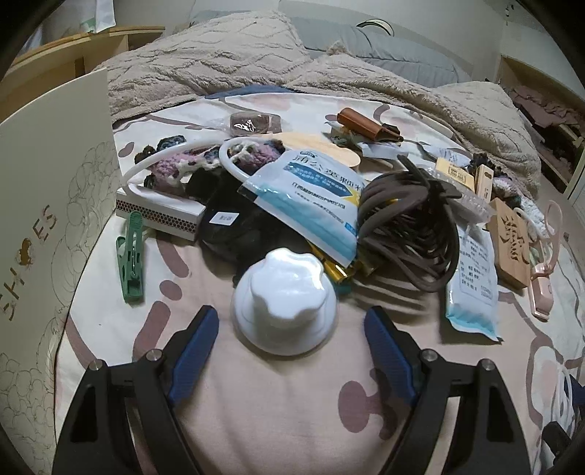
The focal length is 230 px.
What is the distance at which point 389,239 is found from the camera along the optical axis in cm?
11.1

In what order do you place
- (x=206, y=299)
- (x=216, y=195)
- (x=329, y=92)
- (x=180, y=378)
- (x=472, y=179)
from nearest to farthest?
(x=180, y=378)
(x=206, y=299)
(x=216, y=195)
(x=472, y=179)
(x=329, y=92)

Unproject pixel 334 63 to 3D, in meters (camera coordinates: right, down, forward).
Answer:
(0.109, -0.462, 0.404)

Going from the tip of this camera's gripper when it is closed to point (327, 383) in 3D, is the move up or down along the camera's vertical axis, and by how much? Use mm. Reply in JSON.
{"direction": "down", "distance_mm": 25}

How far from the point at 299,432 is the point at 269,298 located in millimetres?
61

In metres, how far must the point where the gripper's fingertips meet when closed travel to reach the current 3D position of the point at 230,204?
0.072

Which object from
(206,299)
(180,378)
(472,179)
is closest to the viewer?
(180,378)

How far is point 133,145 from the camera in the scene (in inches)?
7.84

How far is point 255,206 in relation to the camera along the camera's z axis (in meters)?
0.118

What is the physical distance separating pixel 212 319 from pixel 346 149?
183mm

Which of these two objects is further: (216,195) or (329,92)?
(329,92)

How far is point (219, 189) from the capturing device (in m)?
0.132

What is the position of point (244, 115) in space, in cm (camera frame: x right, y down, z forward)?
(-5.5, -16.1, 23.0)

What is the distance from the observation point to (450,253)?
97mm

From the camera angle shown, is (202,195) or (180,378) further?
(202,195)

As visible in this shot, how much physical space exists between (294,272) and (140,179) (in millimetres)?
130

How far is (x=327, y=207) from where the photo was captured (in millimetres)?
117

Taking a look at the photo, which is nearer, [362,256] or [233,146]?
[362,256]

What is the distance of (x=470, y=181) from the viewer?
0.183m

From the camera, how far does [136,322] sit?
9.4 cm

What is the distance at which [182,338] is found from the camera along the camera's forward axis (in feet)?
0.270

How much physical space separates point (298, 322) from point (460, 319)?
97 millimetres

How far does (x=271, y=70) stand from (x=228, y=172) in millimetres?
476

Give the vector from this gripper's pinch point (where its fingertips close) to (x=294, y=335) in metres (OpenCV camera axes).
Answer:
(0.002, 0.002, -0.039)

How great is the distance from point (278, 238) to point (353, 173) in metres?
0.093

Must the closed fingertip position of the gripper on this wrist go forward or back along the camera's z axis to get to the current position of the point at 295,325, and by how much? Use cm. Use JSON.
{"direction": "back", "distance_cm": 4.5}

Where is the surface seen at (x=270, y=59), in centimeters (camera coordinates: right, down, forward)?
(-5.0, -47.9, 40.9)
